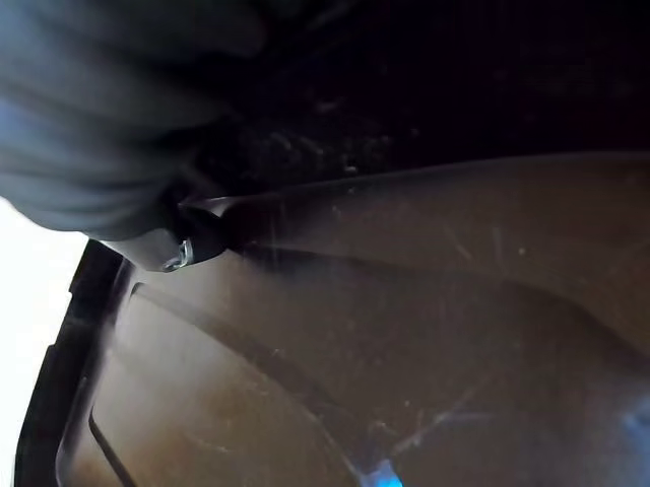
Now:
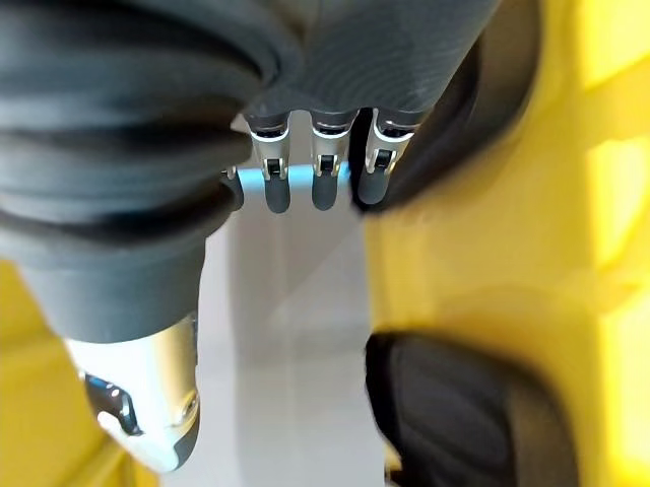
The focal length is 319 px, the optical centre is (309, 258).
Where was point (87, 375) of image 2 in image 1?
on the gripper
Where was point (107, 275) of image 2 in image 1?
moved
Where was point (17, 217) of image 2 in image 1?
moved
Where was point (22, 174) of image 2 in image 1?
moved
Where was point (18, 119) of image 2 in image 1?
moved
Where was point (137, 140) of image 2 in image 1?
on the gripper
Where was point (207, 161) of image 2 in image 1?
on the gripper
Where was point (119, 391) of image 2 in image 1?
moved
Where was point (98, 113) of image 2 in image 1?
moved
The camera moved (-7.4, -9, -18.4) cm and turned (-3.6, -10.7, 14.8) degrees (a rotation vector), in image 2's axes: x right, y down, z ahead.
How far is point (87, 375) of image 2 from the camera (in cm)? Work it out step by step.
Match in image 1: it moves with the camera, so can't triangulate
Depth by eye: about 8.7 cm
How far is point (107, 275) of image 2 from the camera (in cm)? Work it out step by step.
Match in image 1: it moved, so can't triangulate
Depth by eye: about 6.3 cm
